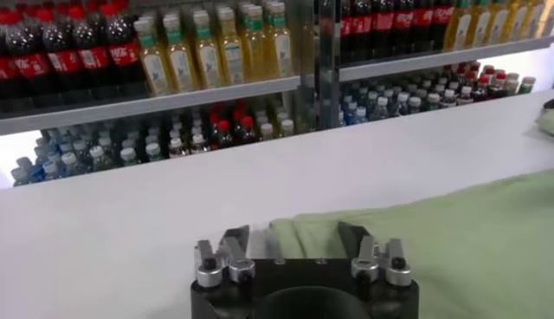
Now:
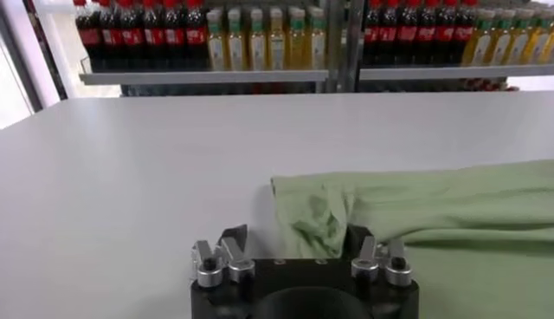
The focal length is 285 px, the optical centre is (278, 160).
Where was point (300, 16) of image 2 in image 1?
[257, 15]
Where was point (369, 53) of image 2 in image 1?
[343, 49]
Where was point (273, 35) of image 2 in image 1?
[227, 42]
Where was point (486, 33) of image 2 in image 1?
[466, 12]
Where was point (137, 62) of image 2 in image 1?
[47, 99]
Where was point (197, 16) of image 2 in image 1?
[122, 27]
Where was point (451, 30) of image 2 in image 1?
[430, 13]
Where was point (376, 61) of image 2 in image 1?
[352, 57]
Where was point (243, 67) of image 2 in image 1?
[194, 86]
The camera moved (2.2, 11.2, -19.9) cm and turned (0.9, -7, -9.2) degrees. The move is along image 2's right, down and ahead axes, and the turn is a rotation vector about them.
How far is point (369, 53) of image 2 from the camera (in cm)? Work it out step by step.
Match in image 1: (343, 49)
Lens distortion: small
With the camera's turn undone = (343, 49) rotated by (-0.9, 7, 9.2) degrees = (398, 65)
Parallax in x = 398 - 369 = 29 px
Pixels from centre = 398 - 278 = 120 px
Depth = (focal length · move right - pixels from centre · move ahead) / parallax = (285 · 2.2 - 120 · (-19.9)) / 29 = (627 - (-2388)) / 29 = 3015 / 29 = 104.0 cm
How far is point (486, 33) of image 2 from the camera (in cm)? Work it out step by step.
Match in image 1: (466, 12)
Lens distortion: small
With the camera's turn undone = (466, 12) rotated by (-0.9, 7, 9.2) degrees = (543, 41)
Parallax in x = 543 - 486 = 57 px
Pixels from centre = 543 - 278 = 265 px
Depth = (focal length · move right - pixels from centre · move ahead) / parallax = (285 · 2.2 - 265 · (-19.9)) / 57 = (627 - (-5273.5)) / 57 = 5900.5 / 57 = 103.5 cm
